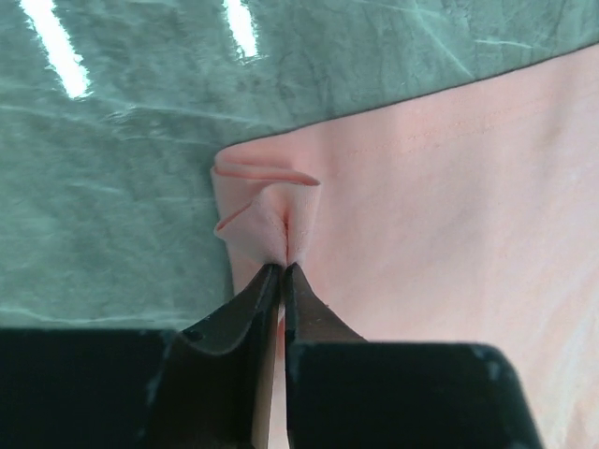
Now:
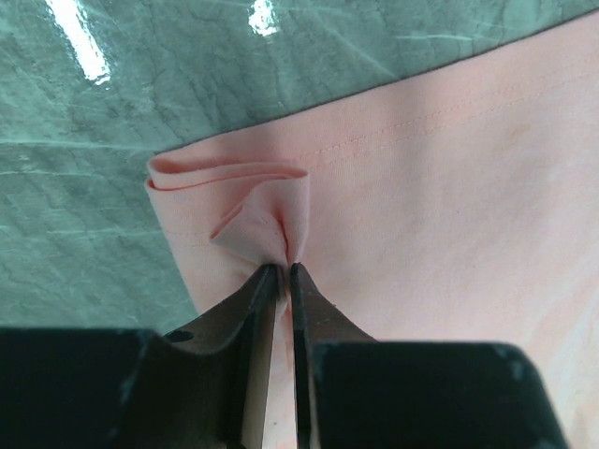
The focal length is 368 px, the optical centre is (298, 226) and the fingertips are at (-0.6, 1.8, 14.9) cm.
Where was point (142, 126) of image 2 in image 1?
[263, 101]
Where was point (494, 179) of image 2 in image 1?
[531, 174]
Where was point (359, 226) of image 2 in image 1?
[419, 214]
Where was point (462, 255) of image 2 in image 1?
[497, 245]
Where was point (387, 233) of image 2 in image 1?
[441, 220]
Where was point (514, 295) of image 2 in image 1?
[535, 285]
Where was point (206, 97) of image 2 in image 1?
[321, 79]
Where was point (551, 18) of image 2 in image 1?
[591, 35]
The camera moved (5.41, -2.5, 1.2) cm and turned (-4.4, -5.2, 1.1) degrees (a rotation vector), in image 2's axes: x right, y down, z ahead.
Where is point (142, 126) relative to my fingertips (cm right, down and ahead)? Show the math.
In image 1: (263, 101)
Lens distortion: small
With the camera's turn undone = (263, 101) rotated by (4.4, 5.2, -1.1) degrees = (293, 70)
Shift in x = 293 - 142 = 151 px
Pixels from centre = 293 - 298 = -5 px
Depth = (focal length * move right - pixels from centre * move ahead) / shift = (368 * 5.41 - (-5) * 1.2) / 151 = (1990.88 - (-6)) / 151 = 1996.88 / 151 = 13.2 cm
Right of the camera = (x - centre x) * depth / focal length = (142 - 298) * 13.2 / 368 = -5.6 cm
Down from the camera = (y - centre y) * depth / focal length = (126 - 226) * 13.2 / 368 = -3.6 cm
Offset = (right, down, depth) - fingertips = (-5.6, -3.6, 13.2) - (-0.6, 1.8, 14.9) = (-5.0, -5.4, -1.7) cm
Between the fingers? no
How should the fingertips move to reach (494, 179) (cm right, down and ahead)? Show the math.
In image 1: (531, 174)
Lens distortion: small
With the camera's turn undone = (531, 174) rotated by (4.4, 5.2, -1.1) degrees = (583, 135)
Shift in x = 583 - 494 = 89 px
Pixels from centre = 583 - 298 = 285 px
Depth = (focal length * move right - pixels from centre * move ahead) / shift = (368 * 5.41 - 285 * 1.2) / 89 = (1990.88 - 342) / 89 = 1648.88 / 89 = 18.5 cm
Right of the camera ≈ 10.0 cm
Down from the camera ≈ -2.4 cm
Offset = (right, down, depth) - fingertips = (10.0, -2.4, 18.5) - (-0.6, 1.8, 14.9) = (10.6, -4.2, 3.6) cm
Between the fingers? no
